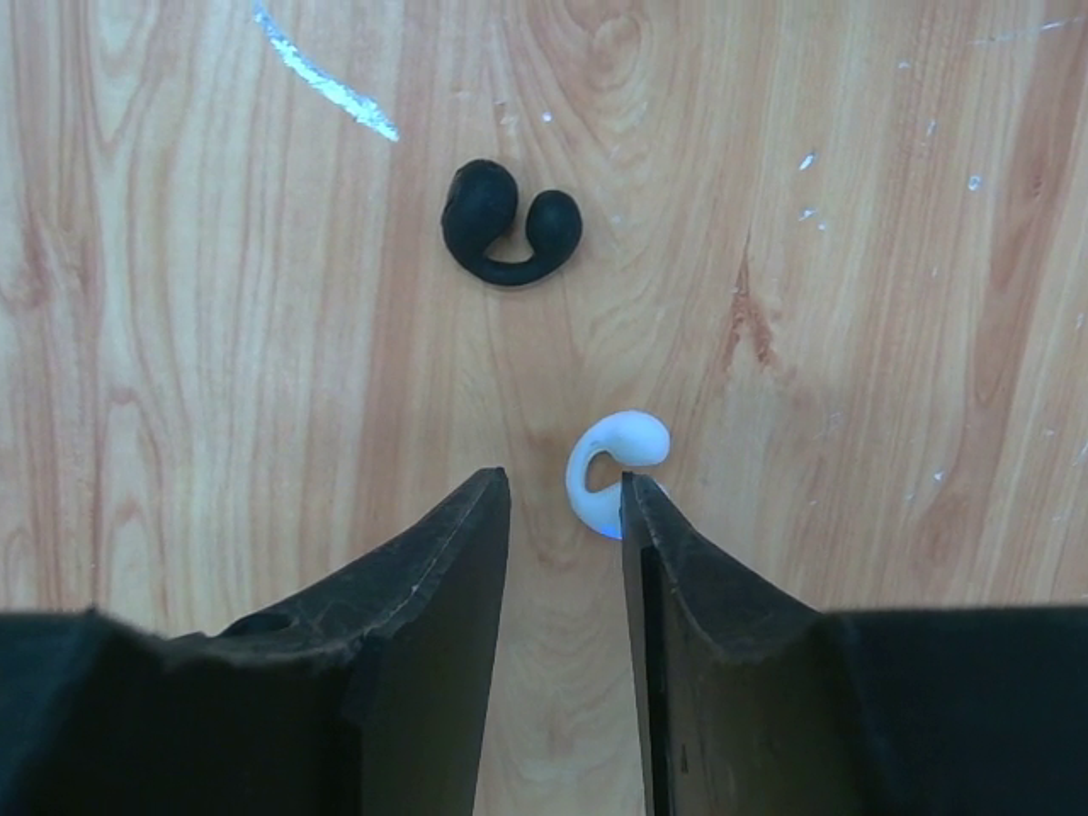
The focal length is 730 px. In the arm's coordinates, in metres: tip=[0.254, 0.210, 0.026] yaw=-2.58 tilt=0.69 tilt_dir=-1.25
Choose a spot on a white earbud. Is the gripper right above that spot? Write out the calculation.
White earbud: pixel (629, 434)
Spot straight below the gripper: (555, 470)
Offset right in the image: about 0.016 m
Offset up in the image: about 0.007 m
Image right, in the arm's axes = (cos(yaw), sin(yaw)) = (cos(-2.58), sin(-2.58)) = (-0.846, -0.533)
Image up, in the arm's axes = (-sin(yaw), cos(yaw)) = (0.533, -0.846)
Move = offset right * image right + offset up * image up = 0.016 * (-0.846, -0.533) + 0.007 * (0.533, -0.846) = (-0.010, -0.014) m
Target = tip + move = (0.254, 0.210) + (-0.010, -0.014) = (0.244, 0.196) m
Distance to move = sqrt((-0.010)^2 + (-0.014)^2) = 0.017 m
Lined up (within 0.02 m)? 0.017 < 0.02, so yes
